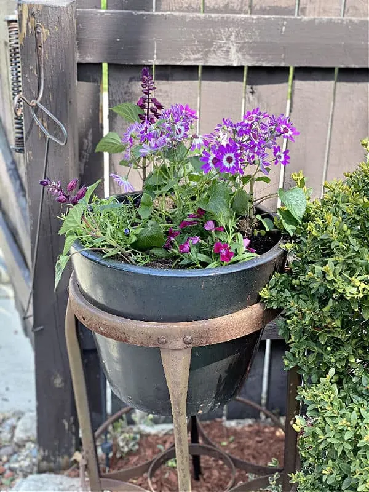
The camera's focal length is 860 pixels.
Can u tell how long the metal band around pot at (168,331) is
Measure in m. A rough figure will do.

~0.4 m

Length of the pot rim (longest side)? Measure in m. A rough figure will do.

~0.4 m

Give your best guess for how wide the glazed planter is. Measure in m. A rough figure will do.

~0.3 m

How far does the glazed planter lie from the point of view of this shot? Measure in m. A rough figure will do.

~1.6 m

